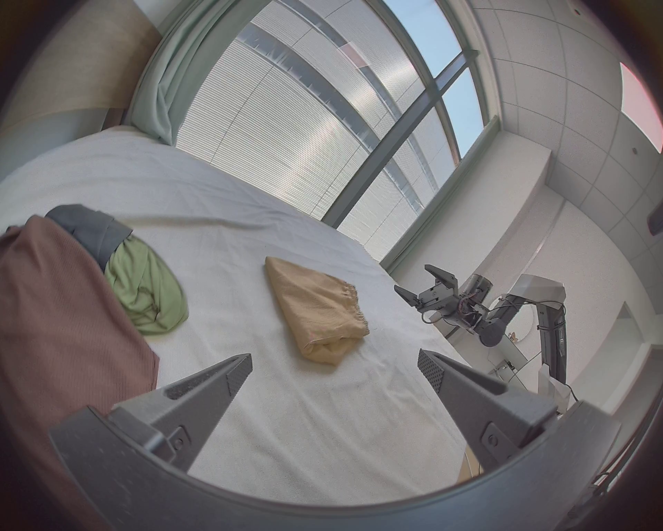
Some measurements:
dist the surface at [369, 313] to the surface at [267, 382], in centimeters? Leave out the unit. 43.0
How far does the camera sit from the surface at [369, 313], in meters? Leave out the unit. 0.581
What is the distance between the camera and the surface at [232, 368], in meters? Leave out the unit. 0.071
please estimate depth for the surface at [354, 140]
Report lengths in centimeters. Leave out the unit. 120.4
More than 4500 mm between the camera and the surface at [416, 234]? Nope.
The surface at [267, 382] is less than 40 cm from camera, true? Yep.
